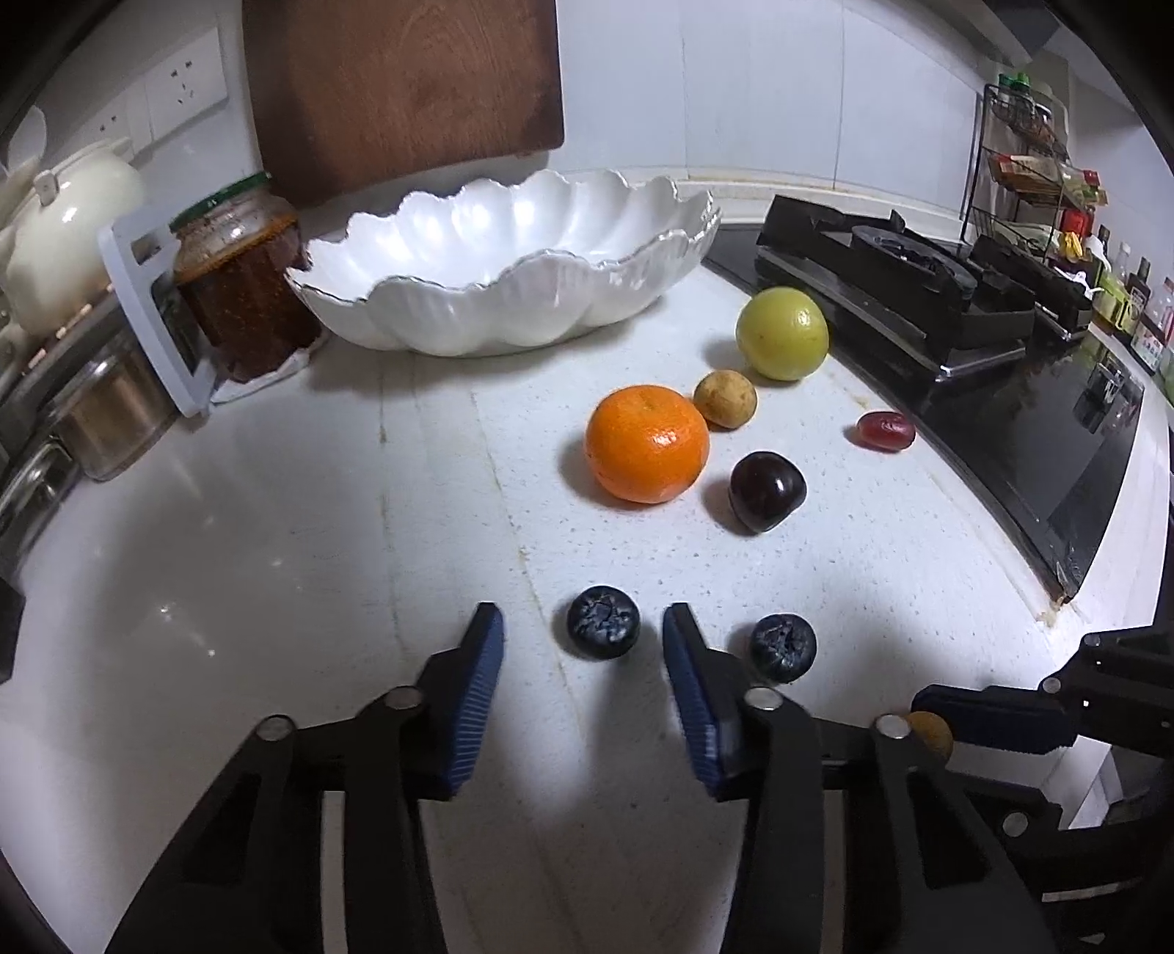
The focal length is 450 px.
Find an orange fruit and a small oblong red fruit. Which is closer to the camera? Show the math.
Orange fruit: pixel (646, 445), depth ~ 14.8 cm
Small oblong red fruit: pixel (882, 428), depth ~ 17.5 cm
Compare the depths: 14.8 < 17.5
Answer: orange fruit
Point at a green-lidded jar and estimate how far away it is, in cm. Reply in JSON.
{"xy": [238, 236], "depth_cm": 19.0}
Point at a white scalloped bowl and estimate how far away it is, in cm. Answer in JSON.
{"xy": [491, 243], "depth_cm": 35.0}
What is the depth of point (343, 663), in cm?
13.3
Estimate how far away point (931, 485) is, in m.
0.166
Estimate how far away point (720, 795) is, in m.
0.065
